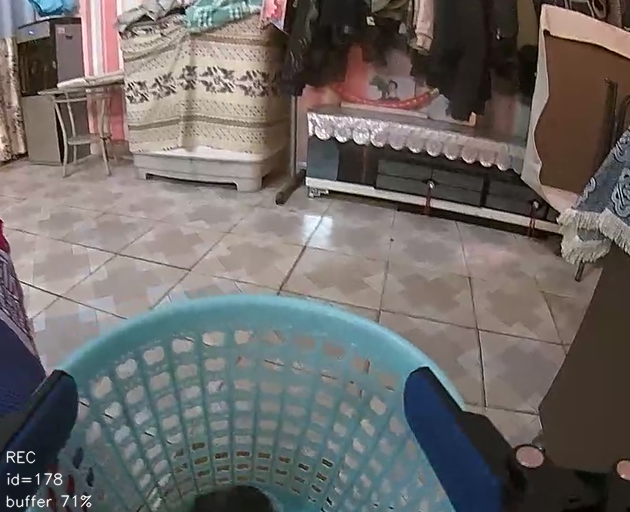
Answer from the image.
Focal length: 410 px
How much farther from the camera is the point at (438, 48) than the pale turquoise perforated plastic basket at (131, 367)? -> 114.2 centimetres.
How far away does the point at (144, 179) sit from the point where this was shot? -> 202.1 centimetres.
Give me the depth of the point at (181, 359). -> 28.0 centimetres.
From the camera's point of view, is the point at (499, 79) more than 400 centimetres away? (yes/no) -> No.
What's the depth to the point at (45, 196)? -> 176.2 centimetres.
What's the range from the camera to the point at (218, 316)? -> 28.5 centimetres.
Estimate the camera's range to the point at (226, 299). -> 28.8 centimetres.
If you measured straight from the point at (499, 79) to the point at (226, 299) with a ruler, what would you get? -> 197.1 centimetres.
